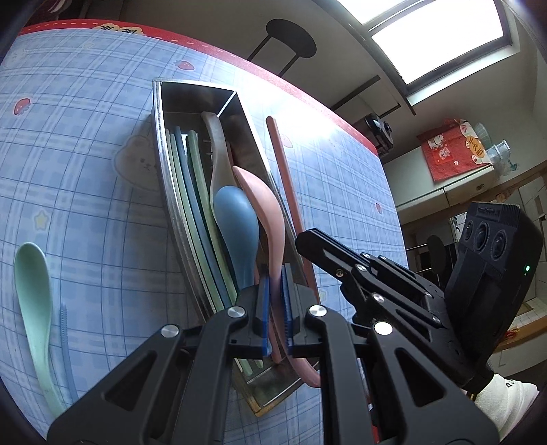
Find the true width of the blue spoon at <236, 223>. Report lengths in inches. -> 1.1 in
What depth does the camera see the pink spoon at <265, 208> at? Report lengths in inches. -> 4.5 in
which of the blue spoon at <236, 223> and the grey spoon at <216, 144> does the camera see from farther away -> The grey spoon
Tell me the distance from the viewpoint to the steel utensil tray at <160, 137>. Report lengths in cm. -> 12.5 cm
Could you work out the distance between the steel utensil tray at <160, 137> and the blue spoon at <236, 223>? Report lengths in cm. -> 8.5 cm
